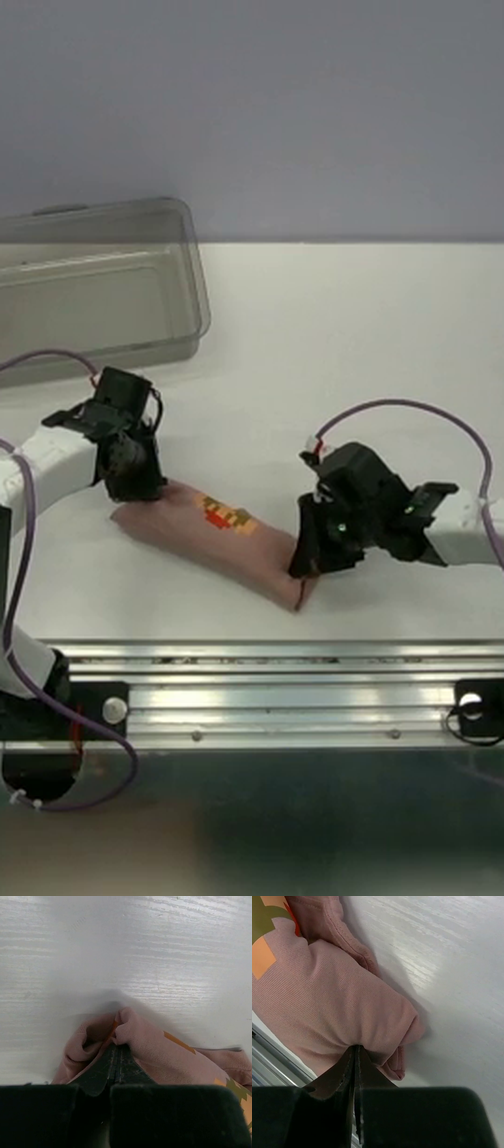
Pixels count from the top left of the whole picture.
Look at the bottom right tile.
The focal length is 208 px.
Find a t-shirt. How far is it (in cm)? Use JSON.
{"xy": [336, 990], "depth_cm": 11.6}
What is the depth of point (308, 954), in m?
0.112
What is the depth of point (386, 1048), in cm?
13.0
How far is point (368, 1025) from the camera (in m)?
0.123
